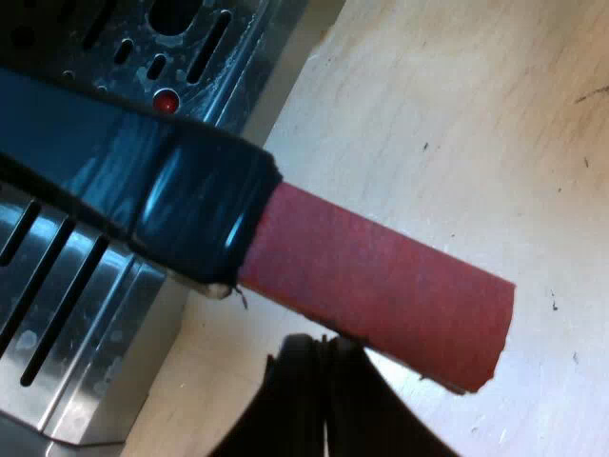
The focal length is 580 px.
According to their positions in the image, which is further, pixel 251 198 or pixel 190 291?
pixel 190 291

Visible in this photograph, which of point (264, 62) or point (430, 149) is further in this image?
point (430, 149)

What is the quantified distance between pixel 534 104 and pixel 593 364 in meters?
0.141

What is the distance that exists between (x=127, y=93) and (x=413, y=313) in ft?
0.633

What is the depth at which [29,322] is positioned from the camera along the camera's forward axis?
0.752ft

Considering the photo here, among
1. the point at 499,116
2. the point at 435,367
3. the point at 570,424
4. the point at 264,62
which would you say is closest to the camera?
the point at 435,367

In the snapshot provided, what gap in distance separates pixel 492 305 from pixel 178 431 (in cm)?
21.6

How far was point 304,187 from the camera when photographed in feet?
0.997

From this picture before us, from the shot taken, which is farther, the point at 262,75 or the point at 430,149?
the point at 430,149

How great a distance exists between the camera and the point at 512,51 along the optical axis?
32.4 cm

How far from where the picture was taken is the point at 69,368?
0.227 metres

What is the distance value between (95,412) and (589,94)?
0.971 feet

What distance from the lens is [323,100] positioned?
1.029 ft

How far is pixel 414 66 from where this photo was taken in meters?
0.320

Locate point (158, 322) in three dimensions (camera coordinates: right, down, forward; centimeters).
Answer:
(-6.8, 3.5, 25.5)

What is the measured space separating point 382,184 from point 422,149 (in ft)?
0.097

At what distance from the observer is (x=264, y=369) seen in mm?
285

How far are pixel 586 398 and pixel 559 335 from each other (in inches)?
1.30

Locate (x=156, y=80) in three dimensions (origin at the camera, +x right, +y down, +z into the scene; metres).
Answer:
(-0.067, -0.070, 0.249)

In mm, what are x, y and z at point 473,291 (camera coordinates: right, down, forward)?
(28, 8, 101)

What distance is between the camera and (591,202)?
0.309 meters

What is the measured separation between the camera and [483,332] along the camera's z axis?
0.324 ft

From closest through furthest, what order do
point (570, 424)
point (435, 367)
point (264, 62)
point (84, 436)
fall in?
point (435, 367), point (84, 436), point (264, 62), point (570, 424)
